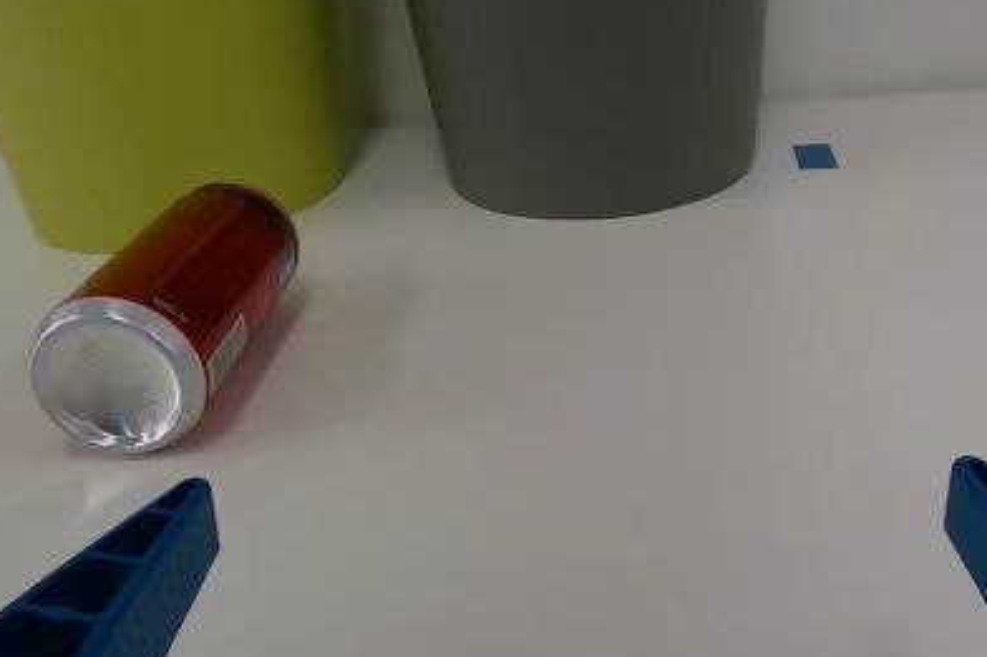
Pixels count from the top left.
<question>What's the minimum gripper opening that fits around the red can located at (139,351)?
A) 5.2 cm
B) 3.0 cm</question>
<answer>A</answer>
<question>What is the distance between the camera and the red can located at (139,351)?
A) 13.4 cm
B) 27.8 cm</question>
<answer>B</answer>
